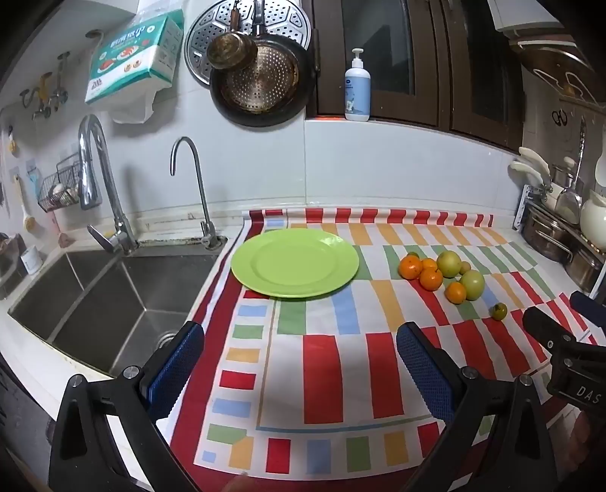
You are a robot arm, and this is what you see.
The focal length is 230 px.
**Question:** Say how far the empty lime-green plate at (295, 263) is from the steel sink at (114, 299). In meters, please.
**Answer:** Around 0.505m.

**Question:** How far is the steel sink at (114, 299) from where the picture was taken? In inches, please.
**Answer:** Around 18.5in.

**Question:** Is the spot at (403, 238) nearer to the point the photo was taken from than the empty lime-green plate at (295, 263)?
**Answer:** No.

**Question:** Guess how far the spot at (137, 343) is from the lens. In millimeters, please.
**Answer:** Around 494mm.

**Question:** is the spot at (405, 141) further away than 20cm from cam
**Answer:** Yes.

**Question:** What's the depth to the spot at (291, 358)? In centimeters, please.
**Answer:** Around 25.4cm.

